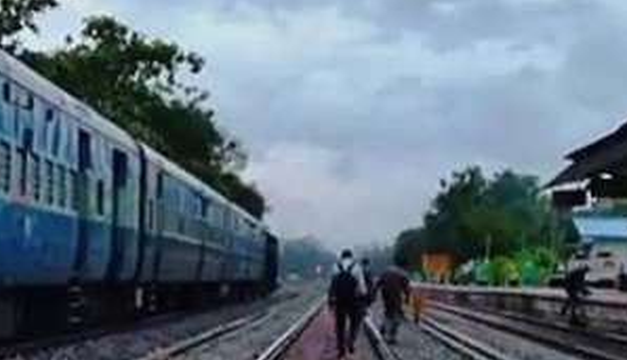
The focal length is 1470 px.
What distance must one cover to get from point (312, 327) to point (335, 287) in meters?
11.3

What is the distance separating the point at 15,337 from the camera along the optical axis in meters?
20.8

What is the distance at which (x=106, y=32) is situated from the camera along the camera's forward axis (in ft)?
197

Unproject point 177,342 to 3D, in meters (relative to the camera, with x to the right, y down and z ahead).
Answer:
(-2.08, 2.48, 22.41)

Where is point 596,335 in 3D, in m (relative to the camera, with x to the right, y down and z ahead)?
(5.84, 3.21, 30.29)

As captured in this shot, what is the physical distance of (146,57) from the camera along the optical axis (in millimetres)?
60220

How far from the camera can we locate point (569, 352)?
23.6 m

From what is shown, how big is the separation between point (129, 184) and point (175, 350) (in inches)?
234

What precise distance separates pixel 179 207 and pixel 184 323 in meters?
3.23

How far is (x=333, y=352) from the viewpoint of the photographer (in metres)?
21.9

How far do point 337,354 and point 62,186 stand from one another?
4.58 metres

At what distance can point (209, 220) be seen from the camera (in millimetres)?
39341

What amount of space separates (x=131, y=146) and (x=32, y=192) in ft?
29.3

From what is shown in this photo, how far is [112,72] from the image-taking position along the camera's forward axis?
59489 millimetres

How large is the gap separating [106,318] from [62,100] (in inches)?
333

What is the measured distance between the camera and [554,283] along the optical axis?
59.5 meters

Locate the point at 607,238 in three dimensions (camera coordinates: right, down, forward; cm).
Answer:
(1595, 321, 8004)

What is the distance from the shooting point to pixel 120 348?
20.2 metres
